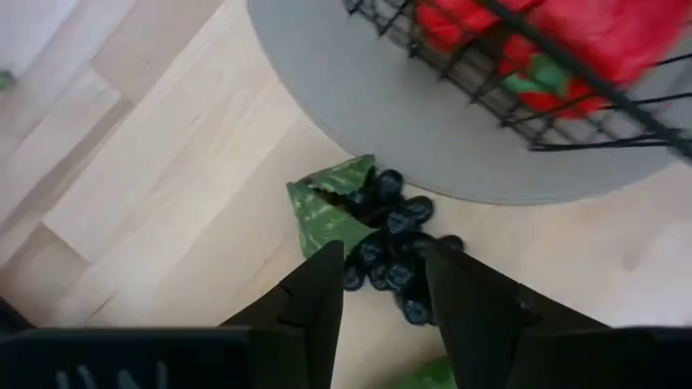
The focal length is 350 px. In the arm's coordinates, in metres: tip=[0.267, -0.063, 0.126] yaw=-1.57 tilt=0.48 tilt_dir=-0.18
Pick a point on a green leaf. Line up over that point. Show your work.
Green leaf: at (328, 225)
Spot straight below the gripper: (352, 250)
Offset right in the picture ≈ -0.014 m
Offset up in the picture ≈ 0.014 m
Picture right, in the arm's axes = (cos(yaw), sin(yaw)) = (cos(-1.57), sin(-1.57)) = (0.001, -1.000)
Picture up, in the arm's axes = (-sin(yaw), cos(yaw)) = (1.000, 0.001)
Move = offset right × picture right + offset up × picture up = -0.014 × (0.001, -1.000) + 0.014 × (1.000, 0.001) = (0.014, 0.014) m
Target = tip + move = (0.267, -0.063) + (0.014, 0.014) = (0.281, -0.049) m
Distance to move = √(0.014² + 0.014²) = 0.01980 m
Lined up before moving (within 0.02 m)? 0.01980 < 0.02, so yes
